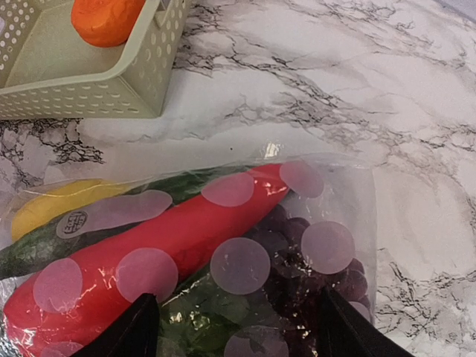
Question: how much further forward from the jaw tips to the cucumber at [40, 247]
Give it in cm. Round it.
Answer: 3 cm

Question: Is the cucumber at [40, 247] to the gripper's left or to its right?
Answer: left

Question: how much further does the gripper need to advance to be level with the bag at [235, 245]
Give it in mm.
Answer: 25 mm

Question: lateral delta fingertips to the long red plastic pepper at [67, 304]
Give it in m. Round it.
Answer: left 0.08 m

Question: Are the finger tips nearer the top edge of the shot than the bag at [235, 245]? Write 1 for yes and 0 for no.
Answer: 0

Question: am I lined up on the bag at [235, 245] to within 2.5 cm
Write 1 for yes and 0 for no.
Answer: 1

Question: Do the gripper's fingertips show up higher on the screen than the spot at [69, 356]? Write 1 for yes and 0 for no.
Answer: 1

